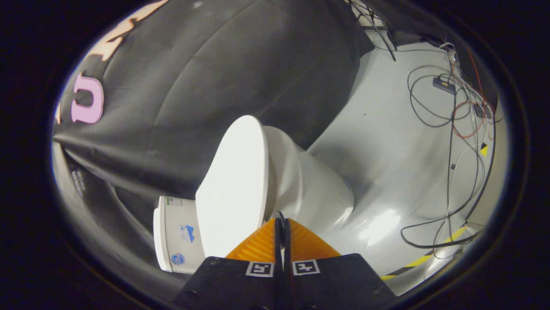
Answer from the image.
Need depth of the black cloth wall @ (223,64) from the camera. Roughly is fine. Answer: The depth is 341 mm.
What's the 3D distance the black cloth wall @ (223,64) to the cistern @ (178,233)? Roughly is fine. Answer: That's roughly 588 mm.
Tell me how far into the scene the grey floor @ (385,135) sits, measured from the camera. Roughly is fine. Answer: Its depth is about 344 mm.
